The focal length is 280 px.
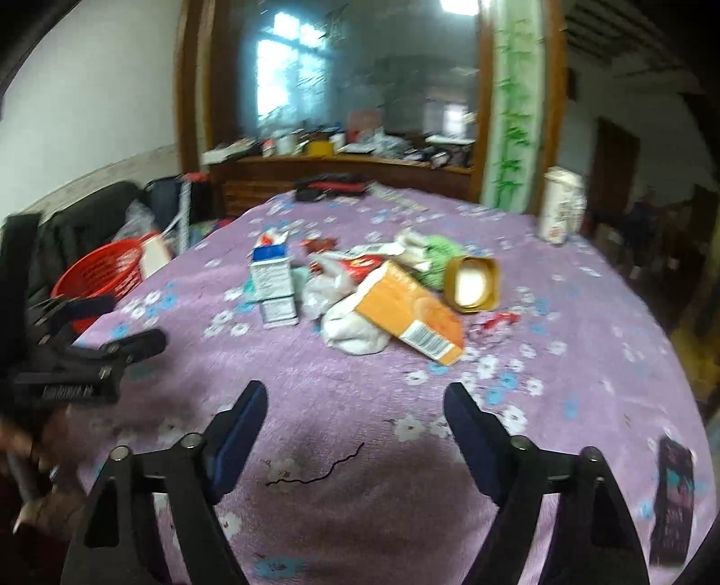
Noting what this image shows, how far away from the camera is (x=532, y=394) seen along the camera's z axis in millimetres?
211

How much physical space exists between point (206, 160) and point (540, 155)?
1448 millimetres

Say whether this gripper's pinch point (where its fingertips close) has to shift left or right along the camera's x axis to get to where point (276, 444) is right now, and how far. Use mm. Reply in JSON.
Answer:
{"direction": "left", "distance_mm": 58}

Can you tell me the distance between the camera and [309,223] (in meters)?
0.52

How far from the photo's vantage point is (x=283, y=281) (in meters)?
0.25

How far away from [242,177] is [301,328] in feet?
3.66

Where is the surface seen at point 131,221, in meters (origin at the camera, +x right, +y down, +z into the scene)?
(-0.980, -0.393, 0.865)

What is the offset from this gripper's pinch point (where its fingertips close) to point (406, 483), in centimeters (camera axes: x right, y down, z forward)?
(3.3, 7.9, 2.7)

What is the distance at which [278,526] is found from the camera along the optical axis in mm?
129

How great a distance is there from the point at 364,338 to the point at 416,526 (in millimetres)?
158

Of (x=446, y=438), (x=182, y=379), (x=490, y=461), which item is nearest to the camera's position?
(x=490, y=461)

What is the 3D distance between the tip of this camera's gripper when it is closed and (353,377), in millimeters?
105

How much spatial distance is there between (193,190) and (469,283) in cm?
127.1

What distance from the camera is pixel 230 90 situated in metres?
0.98

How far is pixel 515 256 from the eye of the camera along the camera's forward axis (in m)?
0.45

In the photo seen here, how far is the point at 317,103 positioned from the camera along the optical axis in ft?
3.04

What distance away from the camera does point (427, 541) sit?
121 millimetres

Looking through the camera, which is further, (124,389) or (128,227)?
(128,227)

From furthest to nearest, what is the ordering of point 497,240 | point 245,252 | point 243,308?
1. point 497,240
2. point 245,252
3. point 243,308

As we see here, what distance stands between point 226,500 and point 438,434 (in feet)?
0.53

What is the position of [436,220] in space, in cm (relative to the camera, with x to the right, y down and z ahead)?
(17.8, -19.9, 56.8)

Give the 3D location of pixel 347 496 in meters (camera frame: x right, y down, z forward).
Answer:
(-0.005, 0.120, 0.150)

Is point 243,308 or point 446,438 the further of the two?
point 243,308

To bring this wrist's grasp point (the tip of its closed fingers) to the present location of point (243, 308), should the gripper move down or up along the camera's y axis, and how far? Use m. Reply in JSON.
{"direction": "up", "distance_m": 0.040}

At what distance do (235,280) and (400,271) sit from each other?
230mm

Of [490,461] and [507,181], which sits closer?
[490,461]

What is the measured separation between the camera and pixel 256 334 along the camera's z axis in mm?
271
